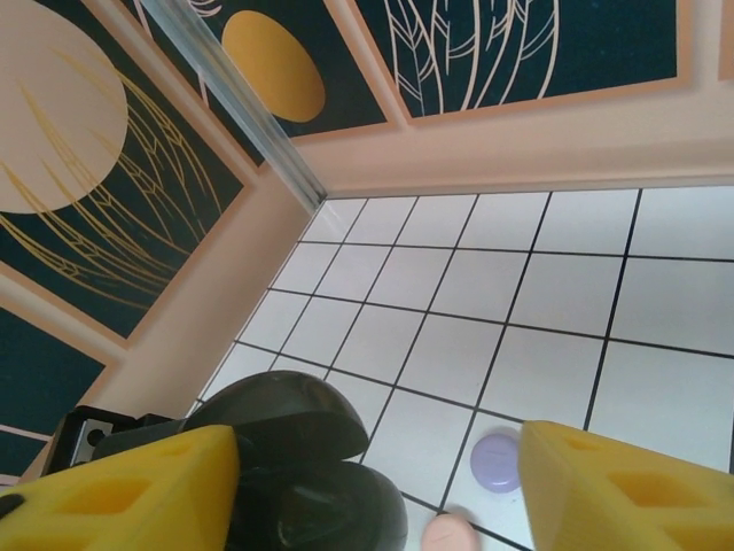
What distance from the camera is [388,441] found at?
1.555 feet

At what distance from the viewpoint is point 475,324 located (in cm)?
50.9

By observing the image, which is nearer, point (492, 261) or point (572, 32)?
point (572, 32)

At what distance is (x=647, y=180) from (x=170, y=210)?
2.098 feet

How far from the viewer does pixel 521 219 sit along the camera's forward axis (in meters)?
0.571

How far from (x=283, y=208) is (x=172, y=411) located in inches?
15.52

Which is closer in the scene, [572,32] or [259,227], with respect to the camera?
[572,32]

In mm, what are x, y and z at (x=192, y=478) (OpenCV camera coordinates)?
(-28, 32, 73)

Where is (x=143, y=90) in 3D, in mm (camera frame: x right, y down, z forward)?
(-315, -268, 635)

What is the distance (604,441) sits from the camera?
78 mm

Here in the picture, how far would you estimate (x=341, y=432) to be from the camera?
9.6cm

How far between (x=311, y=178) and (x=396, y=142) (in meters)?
0.224

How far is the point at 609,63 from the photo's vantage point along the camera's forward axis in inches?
17.77

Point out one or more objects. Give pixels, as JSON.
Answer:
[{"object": "case", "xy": [305, 471]}]

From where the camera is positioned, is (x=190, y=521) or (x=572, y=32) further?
(x=572, y=32)

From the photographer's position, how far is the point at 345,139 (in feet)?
2.387

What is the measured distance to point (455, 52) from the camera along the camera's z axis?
51.8cm

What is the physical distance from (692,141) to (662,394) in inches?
10.99
